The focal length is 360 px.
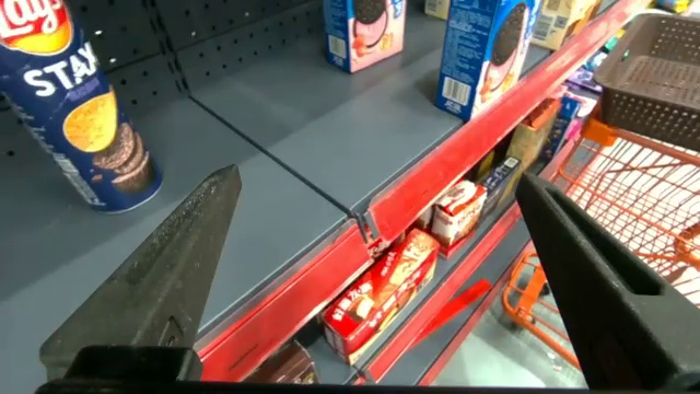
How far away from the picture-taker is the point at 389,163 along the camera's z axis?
34.5 cm

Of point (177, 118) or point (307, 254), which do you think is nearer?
point (307, 254)

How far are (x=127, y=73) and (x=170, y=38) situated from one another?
0.203ft

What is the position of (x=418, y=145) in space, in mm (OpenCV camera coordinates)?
(70, -56, 363)

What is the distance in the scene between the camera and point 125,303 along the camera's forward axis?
0.074 meters

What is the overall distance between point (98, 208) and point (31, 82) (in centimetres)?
12.1

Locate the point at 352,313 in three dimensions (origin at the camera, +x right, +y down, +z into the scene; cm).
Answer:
(0.6, 17.3, 55.0)

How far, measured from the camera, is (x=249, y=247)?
27.7 centimetres

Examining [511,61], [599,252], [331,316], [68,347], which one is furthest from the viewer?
[331,316]

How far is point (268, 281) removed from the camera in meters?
0.260

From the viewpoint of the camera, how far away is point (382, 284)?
579mm

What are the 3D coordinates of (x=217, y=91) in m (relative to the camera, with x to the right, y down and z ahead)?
(-0.158, -0.131, 0.431)

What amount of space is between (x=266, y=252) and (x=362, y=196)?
96 millimetres

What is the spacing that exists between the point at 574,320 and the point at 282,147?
0.304 metres

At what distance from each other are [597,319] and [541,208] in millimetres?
36

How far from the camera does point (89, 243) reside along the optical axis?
0.946 feet

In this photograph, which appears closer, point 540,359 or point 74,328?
point 74,328

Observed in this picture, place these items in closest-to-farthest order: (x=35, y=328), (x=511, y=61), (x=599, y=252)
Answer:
1. (x=599, y=252)
2. (x=35, y=328)
3. (x=511, y=61)

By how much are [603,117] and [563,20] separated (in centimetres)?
21.3

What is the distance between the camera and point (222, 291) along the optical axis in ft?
0.838

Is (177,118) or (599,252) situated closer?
(599,252)

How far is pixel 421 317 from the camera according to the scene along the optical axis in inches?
26.45

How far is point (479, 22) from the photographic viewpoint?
1.075 feet
